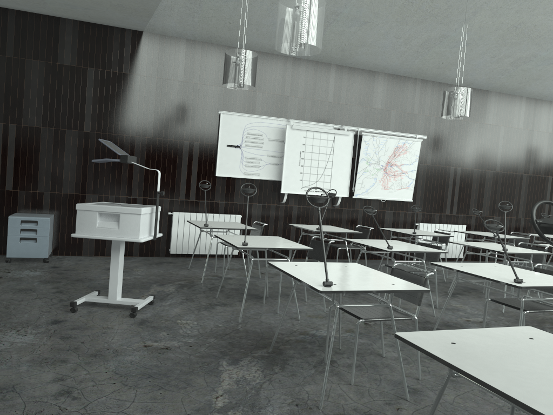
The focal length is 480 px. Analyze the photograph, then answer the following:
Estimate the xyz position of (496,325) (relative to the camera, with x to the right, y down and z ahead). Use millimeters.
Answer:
(2106, 1129, 4583)

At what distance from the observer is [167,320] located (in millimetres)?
4023

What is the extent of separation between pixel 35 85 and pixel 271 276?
407 centimetres

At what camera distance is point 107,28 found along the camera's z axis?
22.1ft

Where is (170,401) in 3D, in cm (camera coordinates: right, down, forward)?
(-57, 105, 259)

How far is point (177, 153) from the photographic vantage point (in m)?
7.13

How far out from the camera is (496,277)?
3.35 m

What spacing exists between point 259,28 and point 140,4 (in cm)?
234

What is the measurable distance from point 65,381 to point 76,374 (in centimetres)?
11

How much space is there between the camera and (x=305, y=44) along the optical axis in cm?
361

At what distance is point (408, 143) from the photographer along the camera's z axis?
831 centimetres

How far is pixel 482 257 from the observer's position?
9.28 metres

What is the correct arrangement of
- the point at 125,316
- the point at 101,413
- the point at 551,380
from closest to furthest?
the point at 551,380
the point at 101,413
the point at 125,316

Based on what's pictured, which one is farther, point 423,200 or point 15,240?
point 423,200

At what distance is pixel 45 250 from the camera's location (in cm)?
609

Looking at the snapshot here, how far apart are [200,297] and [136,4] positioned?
10.2 feet

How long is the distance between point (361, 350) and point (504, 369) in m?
2.15

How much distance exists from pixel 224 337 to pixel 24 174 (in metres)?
4.32

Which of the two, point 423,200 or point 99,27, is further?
point 423,200

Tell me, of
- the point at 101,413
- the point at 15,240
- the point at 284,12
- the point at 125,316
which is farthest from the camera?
the point at 15,240

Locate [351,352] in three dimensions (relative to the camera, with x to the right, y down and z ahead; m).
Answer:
(0.56, 1.07, 3.56)

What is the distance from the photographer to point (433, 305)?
5.27 meters

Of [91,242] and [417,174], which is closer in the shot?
[91,242]
